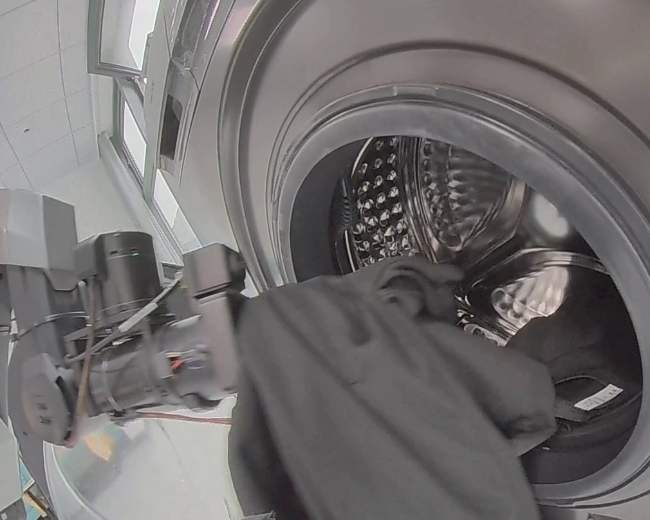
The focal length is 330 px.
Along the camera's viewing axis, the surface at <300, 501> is 15cm out.
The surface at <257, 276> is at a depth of 39cm.
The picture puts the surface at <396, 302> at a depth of 18cm.
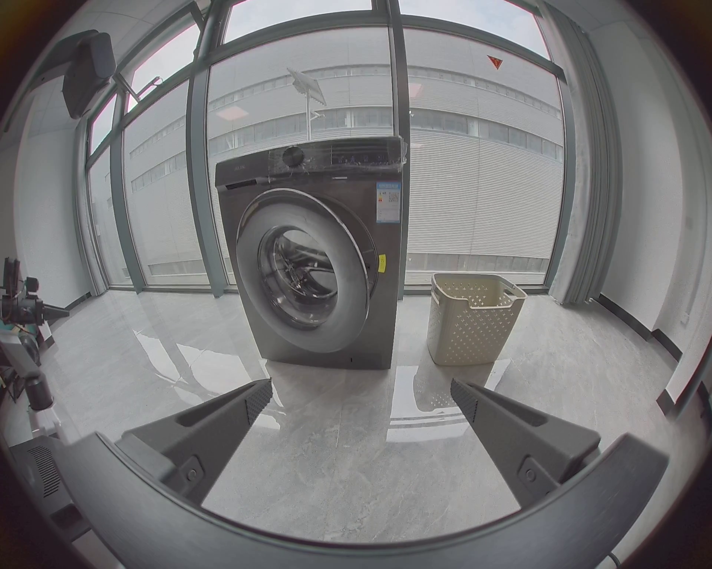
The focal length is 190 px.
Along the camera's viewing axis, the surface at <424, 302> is 130cm out.
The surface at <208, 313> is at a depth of 119cm.
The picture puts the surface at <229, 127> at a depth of 100cm.
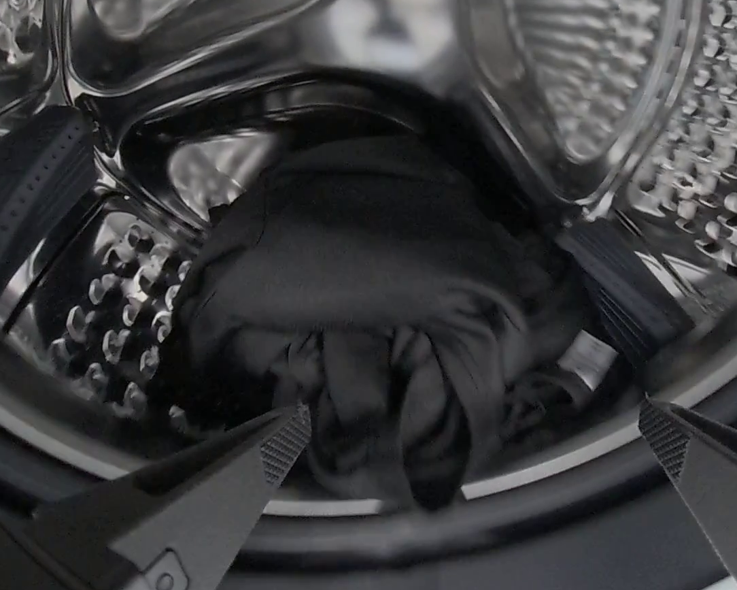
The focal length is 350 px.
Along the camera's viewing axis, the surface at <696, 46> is 15cm out.
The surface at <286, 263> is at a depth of 14cm.
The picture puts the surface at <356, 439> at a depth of 12cm.
